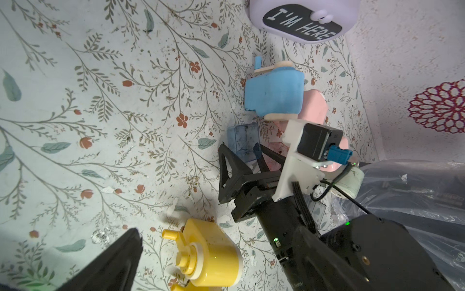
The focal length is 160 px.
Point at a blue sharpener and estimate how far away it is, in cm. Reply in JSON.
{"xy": [274, 95], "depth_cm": 22.8}
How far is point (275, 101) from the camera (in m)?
0.23
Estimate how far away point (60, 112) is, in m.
0.17
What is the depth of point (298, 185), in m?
0.20
